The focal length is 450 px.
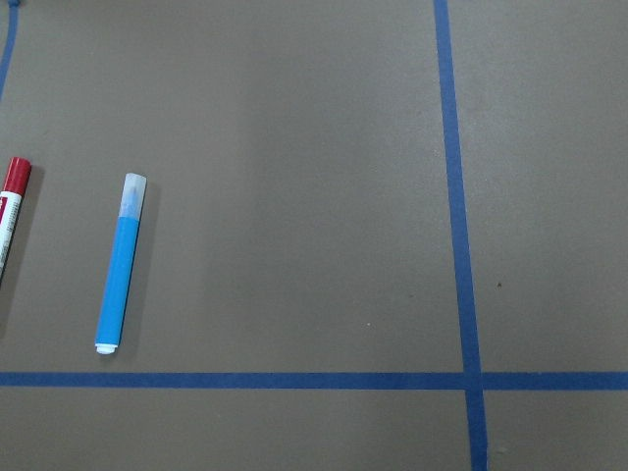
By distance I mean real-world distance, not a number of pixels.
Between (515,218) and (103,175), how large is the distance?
31.4 centimetres

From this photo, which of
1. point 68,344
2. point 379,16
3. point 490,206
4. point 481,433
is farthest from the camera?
point 379,16

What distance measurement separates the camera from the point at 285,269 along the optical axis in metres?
0.314

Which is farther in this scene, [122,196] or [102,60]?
[102,60]

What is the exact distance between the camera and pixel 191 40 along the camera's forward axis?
0.391 meters

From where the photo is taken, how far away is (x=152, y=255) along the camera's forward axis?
0.338 meters

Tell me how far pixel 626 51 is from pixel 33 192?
1.523 feet

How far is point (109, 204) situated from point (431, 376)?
0.272 m

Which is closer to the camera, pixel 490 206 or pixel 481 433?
pixel 481 433

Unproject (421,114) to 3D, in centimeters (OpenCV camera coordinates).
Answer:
(7.7, -8.6, 32.7)

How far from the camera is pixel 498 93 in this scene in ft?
1.047

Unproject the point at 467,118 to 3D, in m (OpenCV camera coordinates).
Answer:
(0.108, -0.081, 0.319)

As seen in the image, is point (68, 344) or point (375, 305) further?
point (68, 344)

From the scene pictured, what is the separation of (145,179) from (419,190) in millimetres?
210

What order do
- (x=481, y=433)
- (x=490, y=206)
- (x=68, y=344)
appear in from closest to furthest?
(x=481, y=433)
(x=490, y=206)
(x=68, y=344)

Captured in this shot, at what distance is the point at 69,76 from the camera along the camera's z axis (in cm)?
40.8

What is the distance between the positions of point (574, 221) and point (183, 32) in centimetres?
34.4

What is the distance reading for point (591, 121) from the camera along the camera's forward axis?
0.985 feet

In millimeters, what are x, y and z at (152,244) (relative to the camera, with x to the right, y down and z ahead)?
(-122, 8, 341)

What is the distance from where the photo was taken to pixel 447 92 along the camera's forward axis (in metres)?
0.328

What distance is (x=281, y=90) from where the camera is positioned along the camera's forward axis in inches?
14.07

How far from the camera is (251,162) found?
1.129 feet

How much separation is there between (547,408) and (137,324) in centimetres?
27.1
